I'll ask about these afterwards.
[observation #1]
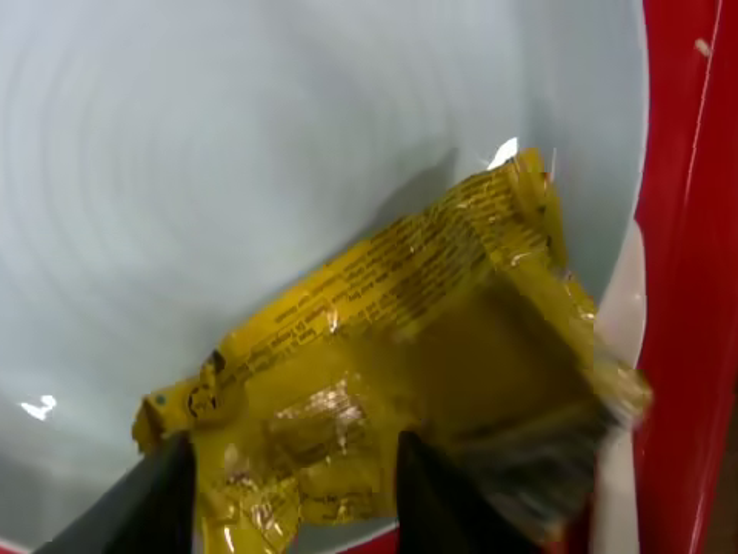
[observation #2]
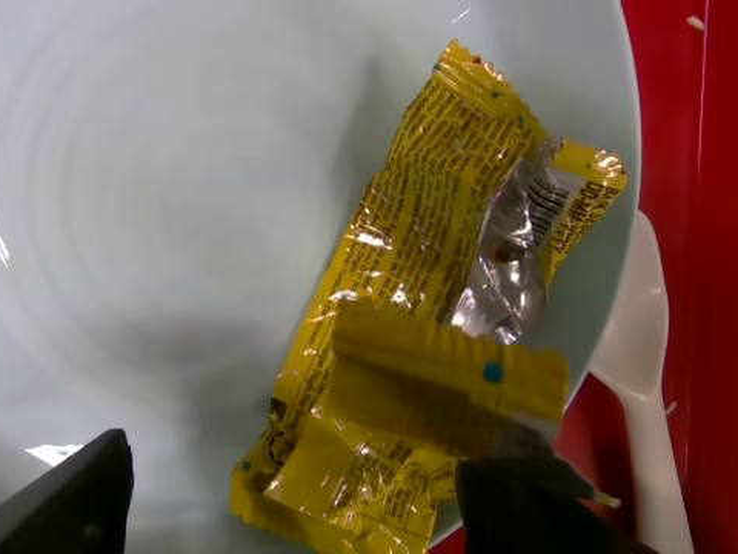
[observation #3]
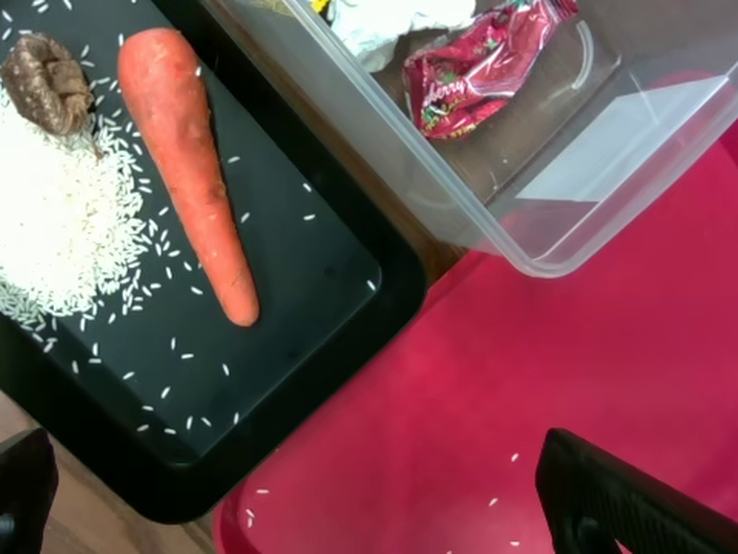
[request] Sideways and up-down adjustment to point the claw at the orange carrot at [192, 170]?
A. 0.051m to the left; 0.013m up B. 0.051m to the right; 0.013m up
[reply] A
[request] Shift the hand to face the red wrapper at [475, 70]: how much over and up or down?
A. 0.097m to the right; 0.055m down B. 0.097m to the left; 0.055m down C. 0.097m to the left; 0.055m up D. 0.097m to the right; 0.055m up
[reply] D
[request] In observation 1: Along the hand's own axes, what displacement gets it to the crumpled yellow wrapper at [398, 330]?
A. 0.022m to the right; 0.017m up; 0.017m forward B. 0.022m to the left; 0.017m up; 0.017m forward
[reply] A
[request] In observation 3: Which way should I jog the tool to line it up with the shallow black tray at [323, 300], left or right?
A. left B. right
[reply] B
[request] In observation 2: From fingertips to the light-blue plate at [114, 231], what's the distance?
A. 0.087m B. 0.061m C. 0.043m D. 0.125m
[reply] B
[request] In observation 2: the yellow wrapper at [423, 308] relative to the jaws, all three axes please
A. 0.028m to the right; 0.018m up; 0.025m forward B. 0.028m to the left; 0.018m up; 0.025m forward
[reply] A
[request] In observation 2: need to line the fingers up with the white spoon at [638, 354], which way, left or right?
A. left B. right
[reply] B
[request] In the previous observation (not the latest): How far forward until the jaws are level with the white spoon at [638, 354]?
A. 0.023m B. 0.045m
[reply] B
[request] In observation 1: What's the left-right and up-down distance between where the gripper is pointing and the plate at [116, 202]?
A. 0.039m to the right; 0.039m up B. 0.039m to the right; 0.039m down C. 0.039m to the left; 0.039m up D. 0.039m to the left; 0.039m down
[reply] C
